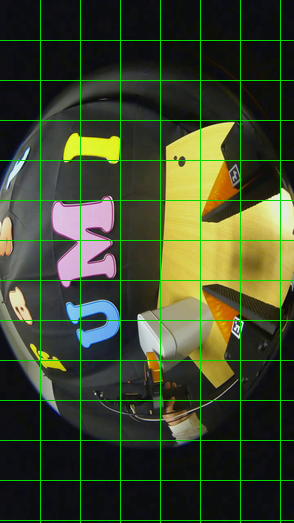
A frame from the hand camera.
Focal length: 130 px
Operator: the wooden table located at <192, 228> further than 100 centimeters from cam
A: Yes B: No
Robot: B
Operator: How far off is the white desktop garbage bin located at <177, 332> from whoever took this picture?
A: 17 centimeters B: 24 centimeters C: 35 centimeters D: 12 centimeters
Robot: C
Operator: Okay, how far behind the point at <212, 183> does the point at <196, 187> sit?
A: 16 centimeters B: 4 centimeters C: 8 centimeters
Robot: C
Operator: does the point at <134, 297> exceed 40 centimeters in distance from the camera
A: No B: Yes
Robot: B
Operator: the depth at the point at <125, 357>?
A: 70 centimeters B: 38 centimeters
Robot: A
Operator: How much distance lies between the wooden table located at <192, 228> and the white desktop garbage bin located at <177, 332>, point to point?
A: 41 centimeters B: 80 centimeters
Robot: A
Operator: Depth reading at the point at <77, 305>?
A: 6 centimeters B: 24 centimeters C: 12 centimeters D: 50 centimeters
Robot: D
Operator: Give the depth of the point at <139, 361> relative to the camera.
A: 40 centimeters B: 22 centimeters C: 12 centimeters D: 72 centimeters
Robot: D
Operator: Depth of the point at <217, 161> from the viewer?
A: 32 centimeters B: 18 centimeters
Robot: A
